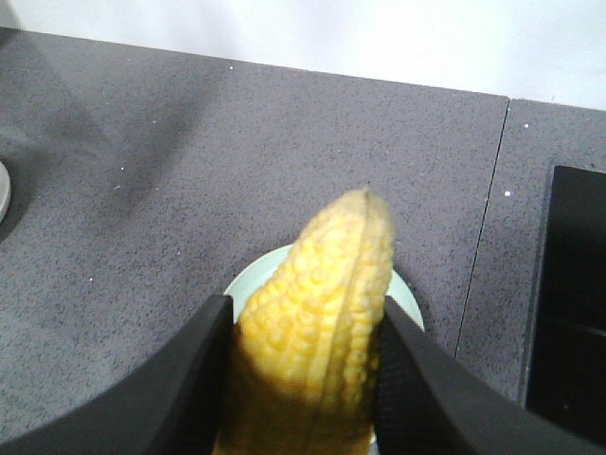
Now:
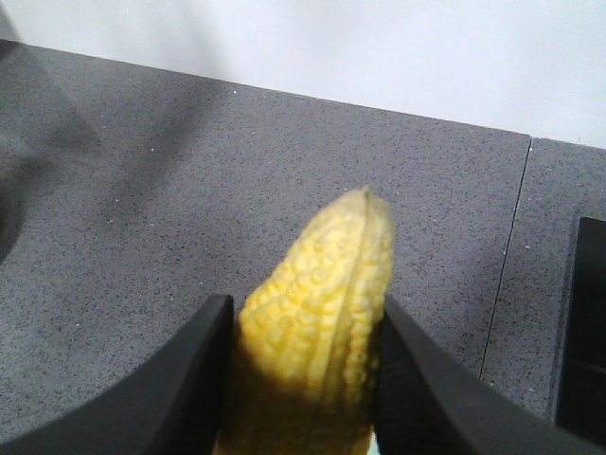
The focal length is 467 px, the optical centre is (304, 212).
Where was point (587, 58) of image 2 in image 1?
[556, 18]
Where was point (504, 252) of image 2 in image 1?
[485, 199]
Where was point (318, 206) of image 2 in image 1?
[314, 167]
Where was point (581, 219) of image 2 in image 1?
[556, 167]
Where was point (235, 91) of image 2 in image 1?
[231, 67]
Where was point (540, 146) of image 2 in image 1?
[517, 106]
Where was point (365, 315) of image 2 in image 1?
moved
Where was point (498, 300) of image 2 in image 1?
[481, 240]
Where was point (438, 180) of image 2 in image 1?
[424, 139]
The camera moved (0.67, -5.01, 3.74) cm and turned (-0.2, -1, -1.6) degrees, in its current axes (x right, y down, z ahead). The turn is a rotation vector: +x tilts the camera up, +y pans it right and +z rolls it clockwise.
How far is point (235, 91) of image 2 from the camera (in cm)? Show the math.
In image 1: (231, 67)
Lens distortion: small
With the camera's turn undone = (231, 67) rotated by (0.2, 1, 1.6) degrees = (243, 64)
Disparity in y = 64 − 91 = -27 px
Pixels from centre = 64 − 212 = -148 px
Depth = (focal length × move down − pixels from centre × move ahead) ÷ disparity = (467 × (-5.01) − (-148) × 3.74) ÷ (-27) = (-2339.67 − (-553.52)) ÷ (-27) = -1786.15 ÷ (-27) = 66.2 cm
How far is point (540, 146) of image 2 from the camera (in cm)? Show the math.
In image 1: (517, 106)
Lens distortion: small
With the camera's turn undone = (517, 106) rotated by (0.2, 1, 1.6) degrees = (530, 110)
Disparity in y = 110 − 146 = -36 px
Pixels from centre = 110 − 212 = -102 px
Depth = (focal length × move down − pixels from centre × move ahead) ÷ disparity = (467 × (-5.01) − (-102) × 3.74) ÷ (-36) = (-2339.67 − (-381.48)) ÷ (-36) = -1958.19 ÷ (-36) = 54.4 cm
